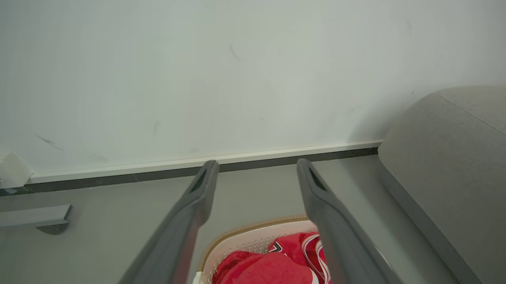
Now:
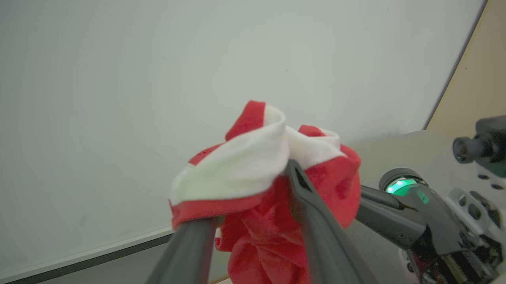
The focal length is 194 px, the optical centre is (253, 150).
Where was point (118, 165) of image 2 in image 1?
[194, 58]
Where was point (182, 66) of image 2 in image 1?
out of view
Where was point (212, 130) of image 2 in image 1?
[312, 23]
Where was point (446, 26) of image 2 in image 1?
out of view
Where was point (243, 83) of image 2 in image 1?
out of view
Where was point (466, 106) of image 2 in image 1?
out of view
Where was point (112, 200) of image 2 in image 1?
[186, 104]
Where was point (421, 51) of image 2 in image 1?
out of view
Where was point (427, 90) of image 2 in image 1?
out of view
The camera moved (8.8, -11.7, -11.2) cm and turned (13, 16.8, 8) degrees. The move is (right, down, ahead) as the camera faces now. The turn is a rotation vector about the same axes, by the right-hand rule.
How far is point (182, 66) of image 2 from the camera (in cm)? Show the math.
Same point in image 1: out of view, so can't triangulate
Depth by eye ≈ 46.2 cm
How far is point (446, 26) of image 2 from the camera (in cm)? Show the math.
Same point in image 1: out of view, so can't triangulate
Depth by eye ≈ 93.4 cm
